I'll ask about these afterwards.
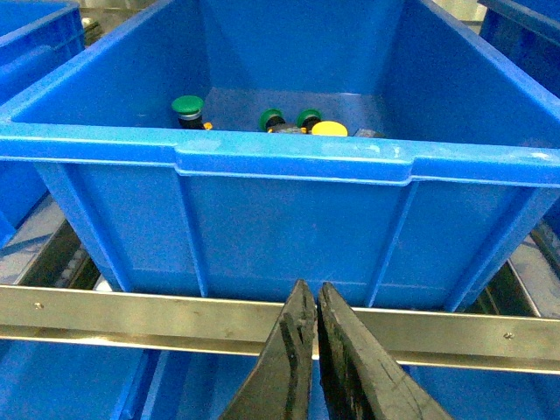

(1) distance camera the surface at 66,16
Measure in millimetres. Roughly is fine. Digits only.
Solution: 418
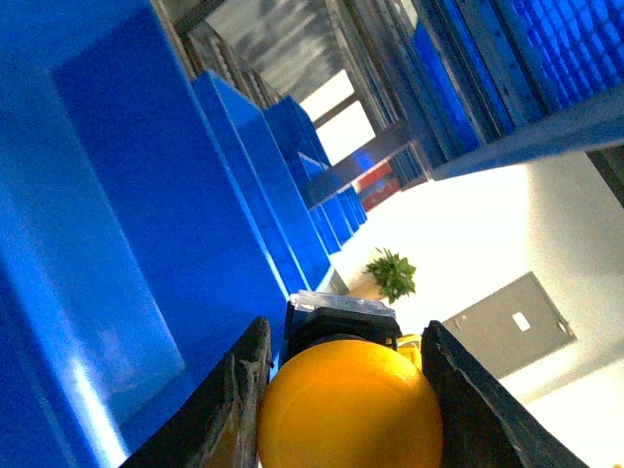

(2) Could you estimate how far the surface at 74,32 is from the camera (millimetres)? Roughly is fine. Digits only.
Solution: 465
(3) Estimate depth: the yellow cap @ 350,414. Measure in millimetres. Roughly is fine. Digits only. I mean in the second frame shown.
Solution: 78
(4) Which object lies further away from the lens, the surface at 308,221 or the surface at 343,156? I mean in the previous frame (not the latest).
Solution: surface at 308,221
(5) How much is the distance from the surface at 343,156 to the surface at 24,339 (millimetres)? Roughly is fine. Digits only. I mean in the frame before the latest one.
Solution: 307
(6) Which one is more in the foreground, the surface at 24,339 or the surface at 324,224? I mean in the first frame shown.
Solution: surface at 324,224
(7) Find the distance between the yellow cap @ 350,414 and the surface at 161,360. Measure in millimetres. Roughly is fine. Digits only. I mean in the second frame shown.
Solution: 458
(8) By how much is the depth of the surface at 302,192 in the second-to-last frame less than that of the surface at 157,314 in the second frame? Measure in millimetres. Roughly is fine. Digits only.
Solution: 304
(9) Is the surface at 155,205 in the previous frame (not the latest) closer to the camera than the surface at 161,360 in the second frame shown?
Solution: yes
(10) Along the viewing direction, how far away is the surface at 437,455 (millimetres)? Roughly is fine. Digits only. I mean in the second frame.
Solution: 80
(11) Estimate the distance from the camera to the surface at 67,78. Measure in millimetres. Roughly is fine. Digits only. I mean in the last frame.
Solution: 493
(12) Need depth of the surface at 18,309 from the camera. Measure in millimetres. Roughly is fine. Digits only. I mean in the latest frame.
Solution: 182
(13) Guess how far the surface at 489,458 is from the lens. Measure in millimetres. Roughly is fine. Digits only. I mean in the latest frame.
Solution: 64
